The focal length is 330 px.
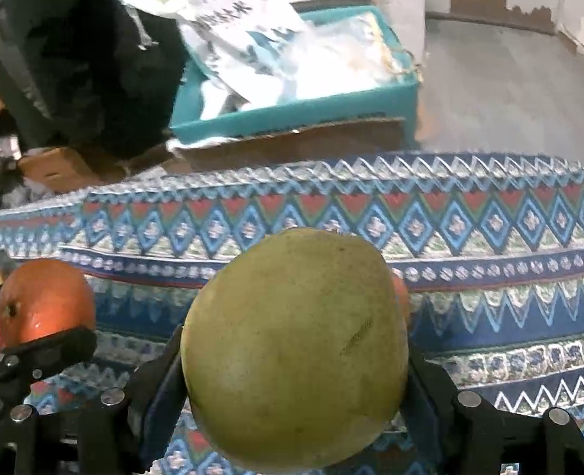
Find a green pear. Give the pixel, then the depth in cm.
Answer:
(298, 352), 7.7 cm

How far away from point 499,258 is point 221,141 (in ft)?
1.217

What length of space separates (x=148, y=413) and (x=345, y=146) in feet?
1.469

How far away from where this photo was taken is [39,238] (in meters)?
0.365

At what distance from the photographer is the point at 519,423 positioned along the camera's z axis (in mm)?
64

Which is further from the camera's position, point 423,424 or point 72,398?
point 72,398

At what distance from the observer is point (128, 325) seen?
0.273 metres

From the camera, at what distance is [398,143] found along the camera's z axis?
0.466 m

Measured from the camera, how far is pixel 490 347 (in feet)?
0.689

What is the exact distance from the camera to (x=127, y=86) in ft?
1.844

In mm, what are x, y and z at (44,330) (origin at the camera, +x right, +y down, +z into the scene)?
(-115, 42, 120)

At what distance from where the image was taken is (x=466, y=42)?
1.031 m

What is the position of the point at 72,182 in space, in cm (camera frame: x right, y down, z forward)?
(-68.0, -17.6, 87.1)

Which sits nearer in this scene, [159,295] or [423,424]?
[423,424]

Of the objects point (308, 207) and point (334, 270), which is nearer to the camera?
point (334, 270)

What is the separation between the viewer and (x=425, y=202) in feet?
0.880

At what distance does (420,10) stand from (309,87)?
2.276 ft

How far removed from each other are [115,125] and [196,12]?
32.0 cm
